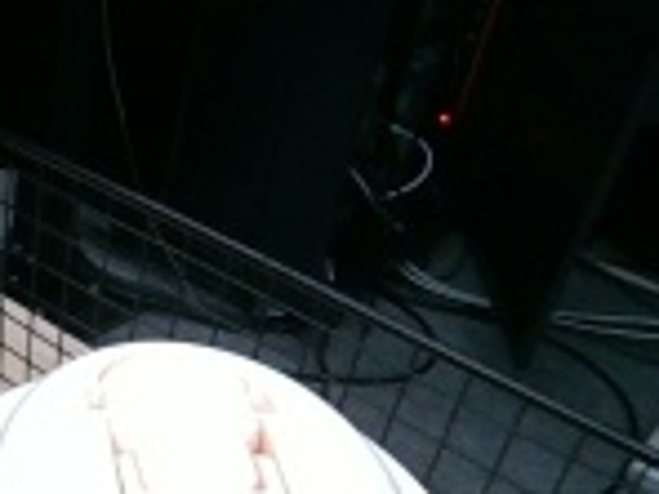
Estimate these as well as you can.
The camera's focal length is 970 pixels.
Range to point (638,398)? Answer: 182.9 cm.
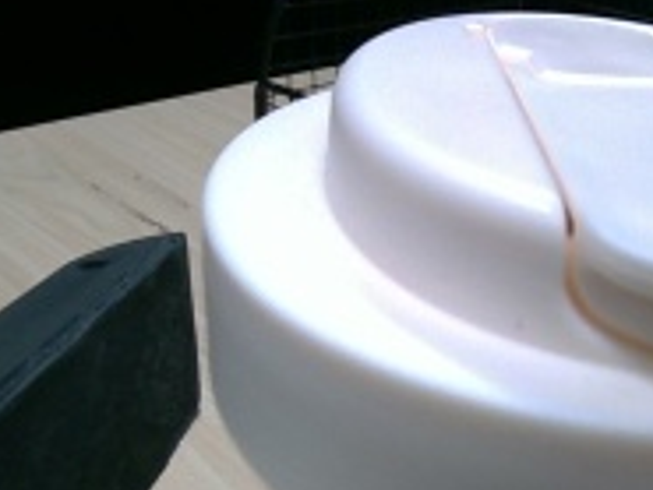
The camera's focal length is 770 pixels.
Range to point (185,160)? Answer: 51.8 cm.
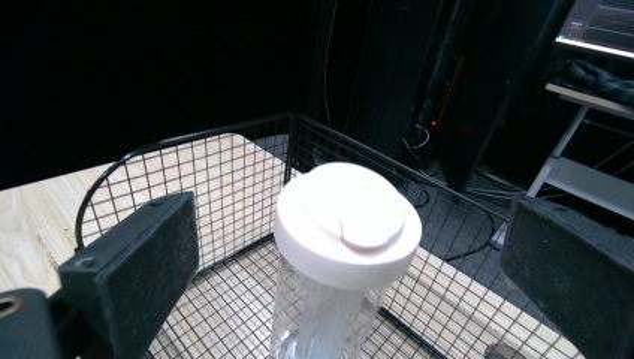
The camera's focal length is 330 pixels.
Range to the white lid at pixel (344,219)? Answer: 16.5 cm.
